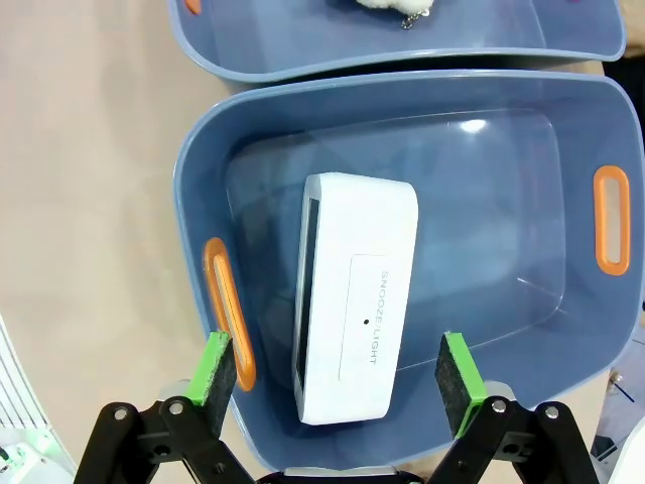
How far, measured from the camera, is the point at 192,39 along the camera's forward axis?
0.148 meters

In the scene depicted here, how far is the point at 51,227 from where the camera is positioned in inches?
8.85

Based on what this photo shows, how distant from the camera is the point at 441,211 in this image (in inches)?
10.12

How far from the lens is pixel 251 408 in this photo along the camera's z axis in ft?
0.595

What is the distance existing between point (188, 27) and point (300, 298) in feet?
0.520

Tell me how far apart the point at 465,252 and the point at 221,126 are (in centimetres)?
19.7

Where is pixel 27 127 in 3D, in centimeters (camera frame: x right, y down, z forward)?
(-23.4, -9.7, 20.8)

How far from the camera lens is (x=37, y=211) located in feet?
0.724

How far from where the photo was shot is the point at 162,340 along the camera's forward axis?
0.250 metres

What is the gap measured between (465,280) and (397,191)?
5.26 inches

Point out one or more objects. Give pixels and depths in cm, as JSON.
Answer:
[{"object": "digital clock", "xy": [352, 308], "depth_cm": 17.3}]

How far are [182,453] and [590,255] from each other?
31.4cm

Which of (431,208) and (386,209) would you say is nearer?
(386,209)

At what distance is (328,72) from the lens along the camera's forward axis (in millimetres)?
150

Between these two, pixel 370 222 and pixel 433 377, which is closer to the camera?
pixel 370 222

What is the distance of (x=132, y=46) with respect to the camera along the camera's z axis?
21.3 centimetres

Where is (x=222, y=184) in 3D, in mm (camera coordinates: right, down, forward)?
(-65, -42, 225)
